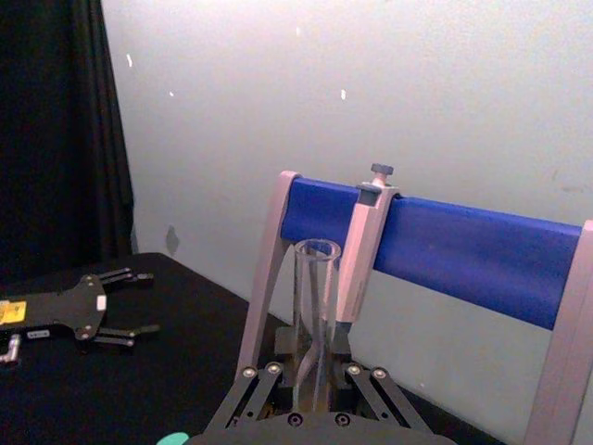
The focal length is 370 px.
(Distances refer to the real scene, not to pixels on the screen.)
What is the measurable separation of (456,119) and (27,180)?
3.057ft

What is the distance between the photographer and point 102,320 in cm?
37.3

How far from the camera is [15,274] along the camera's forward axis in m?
0.873

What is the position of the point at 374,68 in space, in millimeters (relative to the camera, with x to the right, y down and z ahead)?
(94, -180, 423)

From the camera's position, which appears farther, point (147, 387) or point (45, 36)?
point (45, 36)

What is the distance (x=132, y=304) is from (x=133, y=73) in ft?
1.761

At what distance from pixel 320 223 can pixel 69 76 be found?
0.842m

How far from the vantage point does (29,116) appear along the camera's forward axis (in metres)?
0.832

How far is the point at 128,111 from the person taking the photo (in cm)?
90.3

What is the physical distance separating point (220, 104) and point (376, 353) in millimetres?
477

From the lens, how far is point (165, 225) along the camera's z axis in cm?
88.0

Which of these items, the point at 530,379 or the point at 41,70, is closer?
the point at 530,379

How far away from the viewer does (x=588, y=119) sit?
299 mm

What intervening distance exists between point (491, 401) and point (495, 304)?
21.4cm

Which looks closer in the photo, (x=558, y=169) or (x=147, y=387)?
(x=558, y=169)

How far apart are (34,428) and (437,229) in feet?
1.492

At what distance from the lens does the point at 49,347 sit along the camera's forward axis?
0.520 m

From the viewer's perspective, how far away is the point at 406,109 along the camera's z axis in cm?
40.7

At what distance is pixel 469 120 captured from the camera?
1.190ft

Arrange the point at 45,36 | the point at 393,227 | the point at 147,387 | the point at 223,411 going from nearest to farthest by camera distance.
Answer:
the point at 223,411 → the point at 393,227 → the point at 147,387 → the point at 45,36

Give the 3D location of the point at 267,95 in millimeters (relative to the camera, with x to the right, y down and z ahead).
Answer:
(-41, -195, 556)

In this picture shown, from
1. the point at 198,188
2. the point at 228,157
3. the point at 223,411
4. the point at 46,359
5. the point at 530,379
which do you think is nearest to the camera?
the point at 223,411

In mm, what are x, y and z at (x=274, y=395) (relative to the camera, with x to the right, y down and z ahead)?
(-7, 62, 129)
